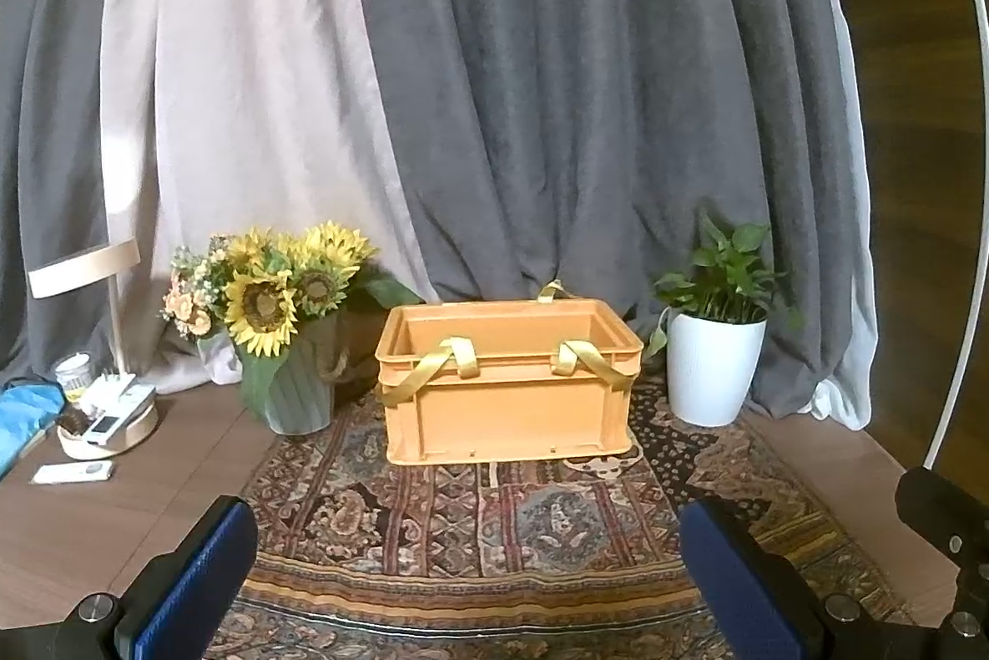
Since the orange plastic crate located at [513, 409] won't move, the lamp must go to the right in the image to meet it.
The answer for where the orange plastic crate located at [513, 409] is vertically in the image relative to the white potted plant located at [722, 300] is down.
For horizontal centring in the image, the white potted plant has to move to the left.
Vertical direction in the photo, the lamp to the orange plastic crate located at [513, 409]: down.
